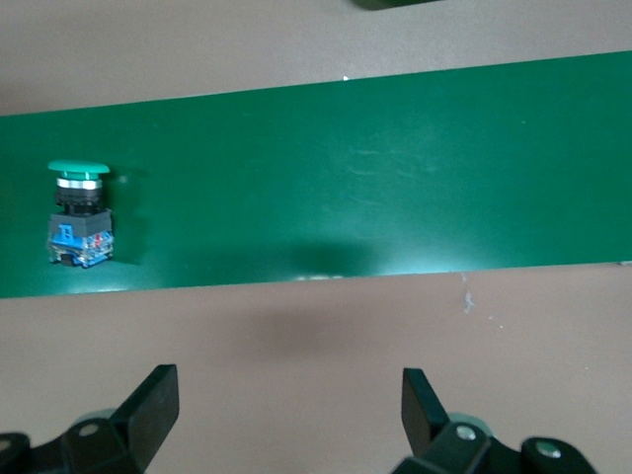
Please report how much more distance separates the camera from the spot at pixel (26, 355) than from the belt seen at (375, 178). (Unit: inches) Estimated 5.2 inches.
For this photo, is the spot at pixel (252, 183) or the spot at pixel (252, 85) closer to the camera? The spot at pixel (252, 183), it seems.
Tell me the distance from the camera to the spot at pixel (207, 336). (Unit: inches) 15.7 inches, roughly.
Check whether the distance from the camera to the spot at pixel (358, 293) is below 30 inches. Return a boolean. true
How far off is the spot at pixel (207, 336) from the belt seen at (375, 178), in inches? I'd say 9.6 inches.
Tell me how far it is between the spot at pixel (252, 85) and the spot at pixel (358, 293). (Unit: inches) Estimated: 8.7 inches.
